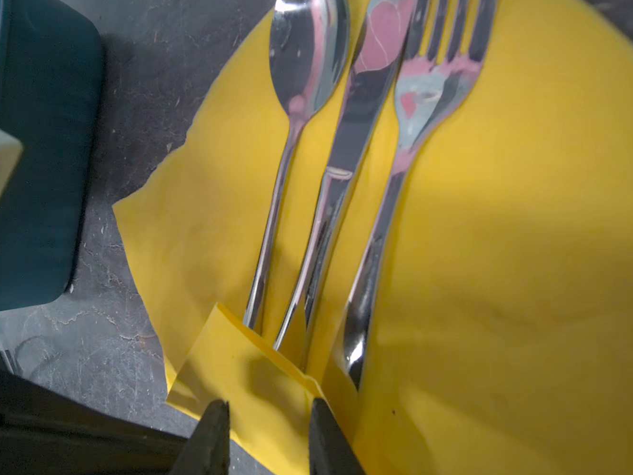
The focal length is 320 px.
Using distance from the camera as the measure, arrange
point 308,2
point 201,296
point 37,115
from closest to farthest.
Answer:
point 308,2, point 201,296, point 37,115

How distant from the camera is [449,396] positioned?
96 mm

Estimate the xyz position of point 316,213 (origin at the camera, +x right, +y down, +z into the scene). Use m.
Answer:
(-0.001, -0.008, 0.119)

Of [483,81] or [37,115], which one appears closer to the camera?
[483,81]

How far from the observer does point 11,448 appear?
71 mm

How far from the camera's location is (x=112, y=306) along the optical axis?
206 mm

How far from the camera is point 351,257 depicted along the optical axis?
4.44 inches

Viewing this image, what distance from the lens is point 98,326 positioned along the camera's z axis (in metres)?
0.22

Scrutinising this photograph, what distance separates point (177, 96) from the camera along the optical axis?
0.18 meters

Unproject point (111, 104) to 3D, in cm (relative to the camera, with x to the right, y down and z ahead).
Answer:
(-15.6, -9.5, 22.2)

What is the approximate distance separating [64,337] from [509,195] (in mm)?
326

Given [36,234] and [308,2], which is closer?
[308,2]

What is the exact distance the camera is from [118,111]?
21.4 centimetres

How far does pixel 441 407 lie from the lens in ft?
0.32

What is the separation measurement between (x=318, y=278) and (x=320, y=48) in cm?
7.8

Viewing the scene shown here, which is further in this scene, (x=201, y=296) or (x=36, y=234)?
(x=36, y=234)

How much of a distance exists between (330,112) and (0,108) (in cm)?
21.4

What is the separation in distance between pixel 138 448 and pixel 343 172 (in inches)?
4.25

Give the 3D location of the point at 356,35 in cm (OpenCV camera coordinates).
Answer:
(1.3, -6.6, 11.5)

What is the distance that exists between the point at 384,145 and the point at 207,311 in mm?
103

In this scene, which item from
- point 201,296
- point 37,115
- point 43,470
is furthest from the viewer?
point 37,115

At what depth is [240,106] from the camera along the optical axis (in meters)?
0.14

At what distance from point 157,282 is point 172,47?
130 millimetres
